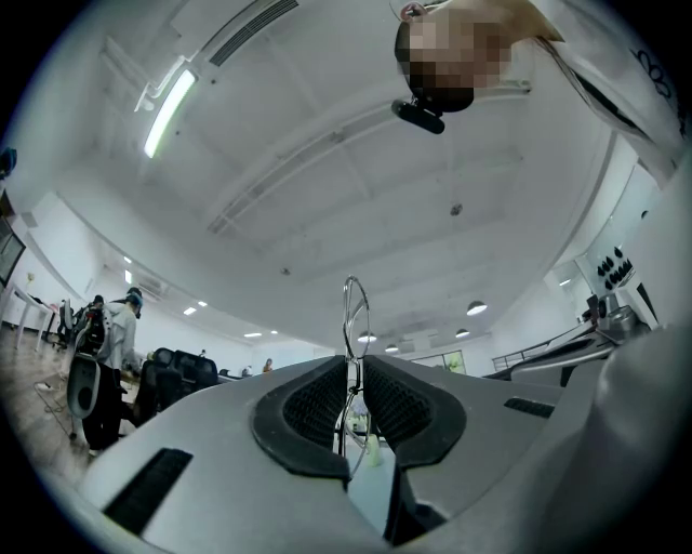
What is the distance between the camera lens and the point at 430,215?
259.0 cm

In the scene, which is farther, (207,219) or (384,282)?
(384,282)

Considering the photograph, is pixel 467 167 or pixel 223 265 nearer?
pixel 467 167

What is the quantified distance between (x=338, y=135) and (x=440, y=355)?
24.677ft

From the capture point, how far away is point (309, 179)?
209.0 centimetres

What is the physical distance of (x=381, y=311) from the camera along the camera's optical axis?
5150mm

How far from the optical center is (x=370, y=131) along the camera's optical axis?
1.439 meters

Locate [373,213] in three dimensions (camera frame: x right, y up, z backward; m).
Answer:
(0.425, 1.059, -2.604)

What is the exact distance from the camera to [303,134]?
1.468 metres

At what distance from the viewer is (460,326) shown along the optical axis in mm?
5534

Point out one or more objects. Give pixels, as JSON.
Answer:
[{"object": "glasses", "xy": [351, 313]}]

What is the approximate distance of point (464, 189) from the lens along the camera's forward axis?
213.3 centimetres

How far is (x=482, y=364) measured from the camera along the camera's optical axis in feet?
16.440

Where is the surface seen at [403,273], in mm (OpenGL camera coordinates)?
(1349, 95, -3833)

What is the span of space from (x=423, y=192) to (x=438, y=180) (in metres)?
0.294

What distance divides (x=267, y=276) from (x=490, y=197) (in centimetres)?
463.7

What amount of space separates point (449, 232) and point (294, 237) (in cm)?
298.6

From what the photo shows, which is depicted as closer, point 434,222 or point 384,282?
point 434,222
